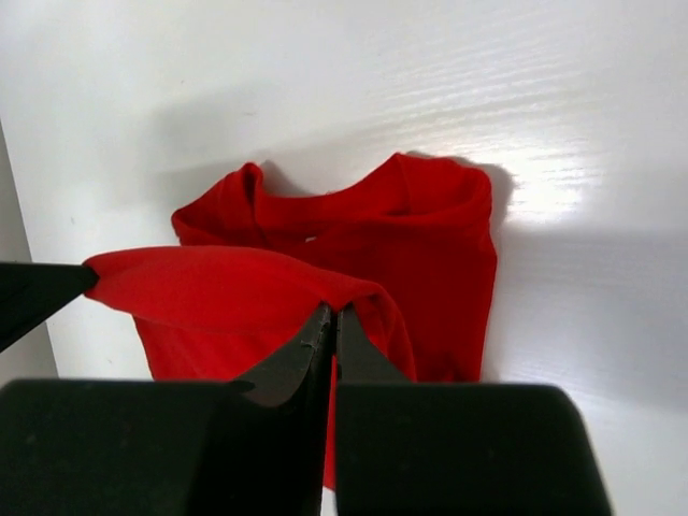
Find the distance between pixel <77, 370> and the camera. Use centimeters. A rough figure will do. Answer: Looks like 55 centimeters.
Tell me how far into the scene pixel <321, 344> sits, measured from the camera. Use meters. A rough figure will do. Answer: Approximately 0.10 meters.
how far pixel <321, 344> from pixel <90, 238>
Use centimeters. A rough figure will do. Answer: Estimated: 45 centimeters.
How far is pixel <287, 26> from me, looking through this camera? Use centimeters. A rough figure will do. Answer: It's 25 centimeters away.
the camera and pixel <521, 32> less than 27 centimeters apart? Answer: yes
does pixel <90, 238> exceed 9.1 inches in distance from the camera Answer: yes
